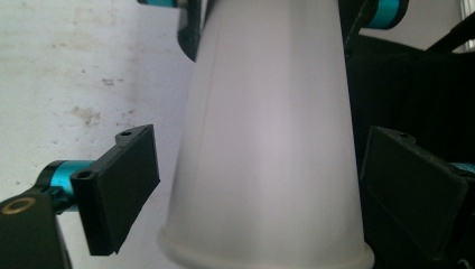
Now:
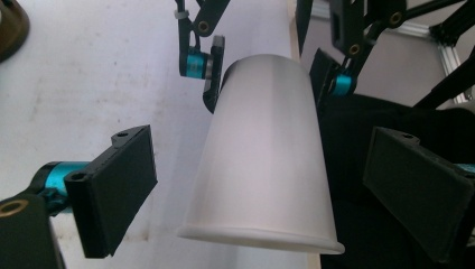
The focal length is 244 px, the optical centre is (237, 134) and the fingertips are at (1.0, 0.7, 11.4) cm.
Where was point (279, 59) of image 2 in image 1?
out of view
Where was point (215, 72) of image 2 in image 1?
[193, 0]
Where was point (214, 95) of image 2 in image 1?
[194, 35]
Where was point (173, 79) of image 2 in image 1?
[147, 15]
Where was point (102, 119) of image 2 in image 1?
[62, 69]
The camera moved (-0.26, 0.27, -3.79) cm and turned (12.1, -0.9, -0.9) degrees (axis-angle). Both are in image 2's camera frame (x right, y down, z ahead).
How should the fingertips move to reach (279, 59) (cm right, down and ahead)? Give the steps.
Match in image 1: out of view, so can't triangulate
Estimated depth: about 13.1 cm
Right of the camera = (x - centre x) * depth / focal length = (279 - 237) * 13.1 / 244 = 2.3 cm
Down from the camera = (y - centre y) * depth / focal length = (59 - 134) * 13.1 / 244 = -4.0 cm
Offset = (right, down, depth) - fingertips = (2.3, -4.0, 13.1) - (1.0, 0.7, 11.4) = (1.3, -4.7, 1.7) cm
Between the fingers? no
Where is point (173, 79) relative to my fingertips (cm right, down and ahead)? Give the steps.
Match in image 1: (147, 15)
Lens distortion: small
Without the rotation = (147, 15) rotated by (-12.1, 0.9, 0.9) degrees = (159, 73)
Shift in x = 159 - 173 = -14 px
Pixels from centre = 159 - 237 = -78 px
Depth = (focal length * move right - pixels from centre * move ahead) / shift = (244 * (-0.26) - (-78) * (-3.79)) / (-14) = (-63.44 - 295.62) / (-14) = -359.06 / (-14) = 25.6 cm
Right of the camera: about -6.8 cm
Down from the camera: about -5.9 cm
Offset = (right, down, depth) - fingertips = (-6.8, -5.9, 25.6) - (1.0, 0.7, 11.4) = (-7.8, -6.6, 14.2) cm
Between the fingers? no
